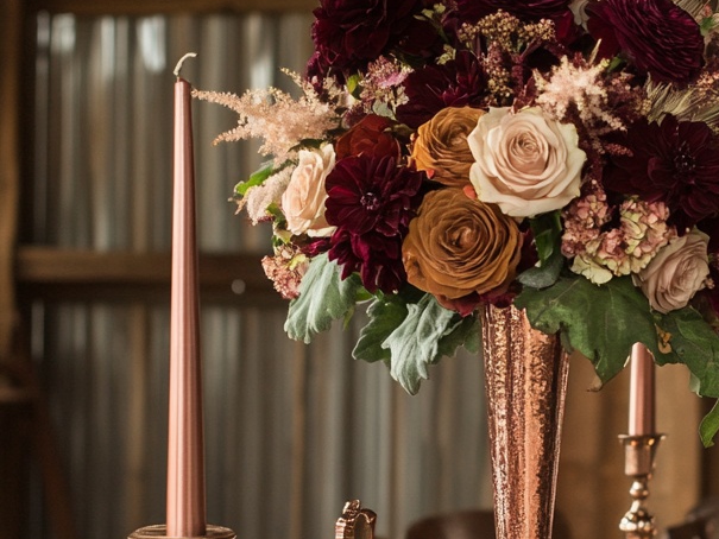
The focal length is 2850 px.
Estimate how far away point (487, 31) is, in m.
1.961
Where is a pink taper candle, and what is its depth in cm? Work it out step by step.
Position in the image: (185, 338)
Edge pixels: (185, 536), (190, 51)
Size in the image = √((190 − 185)² + (536 − 51)²) = 485 px
Real size ≈ 29.5 cm
Distance from the camera = focal length × real size ÷ size in the image = 2850 × 29.5 ÷ 485 = 173.4 cm
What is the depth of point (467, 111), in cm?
194.7
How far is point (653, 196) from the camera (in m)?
1.941
